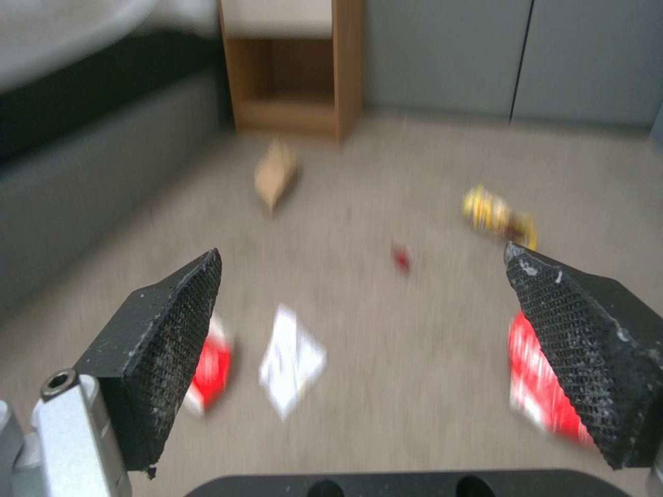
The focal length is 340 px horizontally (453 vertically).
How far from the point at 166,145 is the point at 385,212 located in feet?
2.128

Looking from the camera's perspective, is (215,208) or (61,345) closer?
(61,345)

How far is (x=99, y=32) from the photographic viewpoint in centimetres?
68.9

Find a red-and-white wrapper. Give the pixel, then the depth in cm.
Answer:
[210, 366], 47.6 cm

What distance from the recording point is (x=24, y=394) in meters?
0.514

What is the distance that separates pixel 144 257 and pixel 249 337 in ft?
1.192

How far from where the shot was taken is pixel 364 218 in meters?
0.733

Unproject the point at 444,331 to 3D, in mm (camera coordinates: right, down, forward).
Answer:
(166, 93, 495)

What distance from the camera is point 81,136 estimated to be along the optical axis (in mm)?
719

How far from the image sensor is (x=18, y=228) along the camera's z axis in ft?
2.060

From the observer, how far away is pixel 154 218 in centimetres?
84.0

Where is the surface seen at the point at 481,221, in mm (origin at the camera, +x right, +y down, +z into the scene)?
(299, -41, 671)

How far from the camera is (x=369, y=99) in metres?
1.317

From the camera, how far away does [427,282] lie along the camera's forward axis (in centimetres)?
57.5

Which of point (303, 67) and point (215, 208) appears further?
point (303, 67)

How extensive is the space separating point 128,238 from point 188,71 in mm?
438

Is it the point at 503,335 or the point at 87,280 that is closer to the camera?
the point at 503,335

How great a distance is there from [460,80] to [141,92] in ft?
3.345
